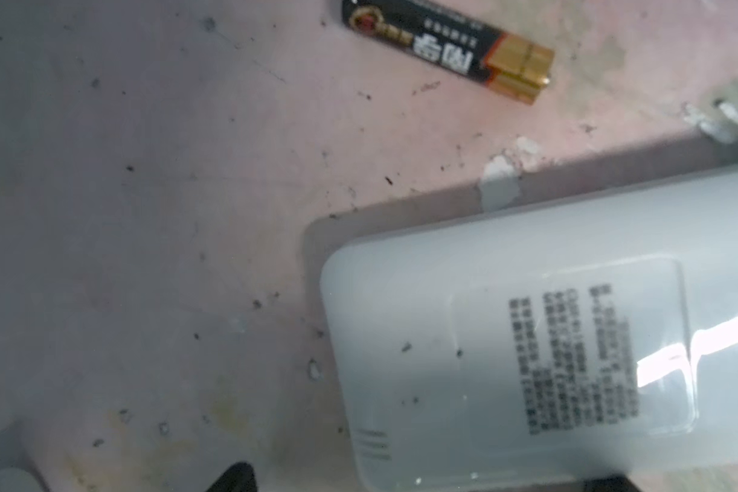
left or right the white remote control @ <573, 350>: Right.
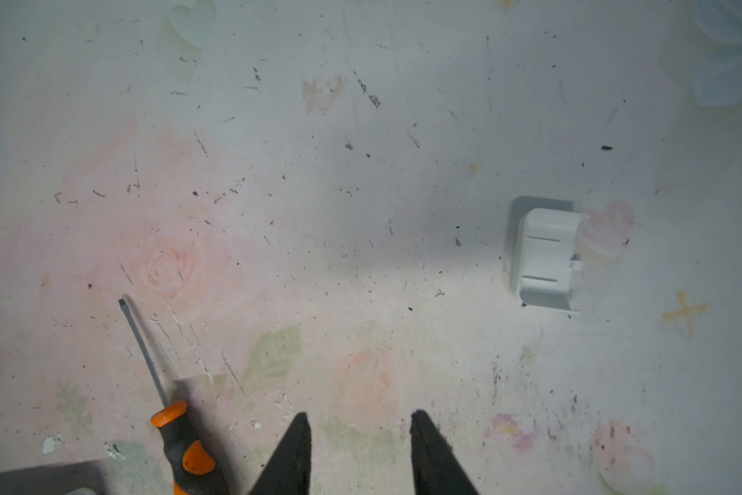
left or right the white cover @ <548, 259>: Right.
